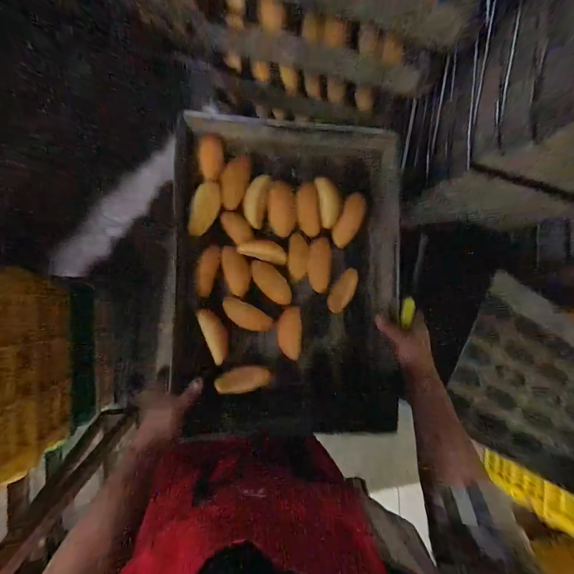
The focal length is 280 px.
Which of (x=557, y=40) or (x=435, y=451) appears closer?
(x=435, y=451)

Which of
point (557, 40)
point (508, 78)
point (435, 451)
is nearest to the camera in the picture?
point (435, 451)

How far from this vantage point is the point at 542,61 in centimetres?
45.4

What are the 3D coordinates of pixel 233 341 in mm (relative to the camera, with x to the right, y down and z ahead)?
(-90, 93, 469)

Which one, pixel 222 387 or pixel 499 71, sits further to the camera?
pixel 499 71

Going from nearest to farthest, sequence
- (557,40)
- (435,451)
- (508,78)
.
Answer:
(435,451) < (557,40) < (508,78)

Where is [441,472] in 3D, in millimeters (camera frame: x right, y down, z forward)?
(206, 248, 371)

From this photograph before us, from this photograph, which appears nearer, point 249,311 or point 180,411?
point 180,411

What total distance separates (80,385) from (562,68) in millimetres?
1128

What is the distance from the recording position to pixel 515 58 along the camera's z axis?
499mm

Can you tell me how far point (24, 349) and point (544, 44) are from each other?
1.05 m

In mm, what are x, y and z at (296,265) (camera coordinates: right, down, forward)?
(16, -38, 492)

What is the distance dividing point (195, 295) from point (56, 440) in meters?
0.53

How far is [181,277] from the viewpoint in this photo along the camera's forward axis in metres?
0.45

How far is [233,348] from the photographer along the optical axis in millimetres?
467

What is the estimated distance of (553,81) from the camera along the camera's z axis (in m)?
0.43

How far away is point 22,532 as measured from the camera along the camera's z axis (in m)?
0.58

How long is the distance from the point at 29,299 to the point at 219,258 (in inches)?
14.98

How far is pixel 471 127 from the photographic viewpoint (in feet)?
1.87

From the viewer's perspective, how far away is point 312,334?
1.590 ft

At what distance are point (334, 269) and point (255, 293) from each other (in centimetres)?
14.6

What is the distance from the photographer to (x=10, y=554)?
0.55 meters

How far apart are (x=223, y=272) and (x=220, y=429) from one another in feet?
0.81
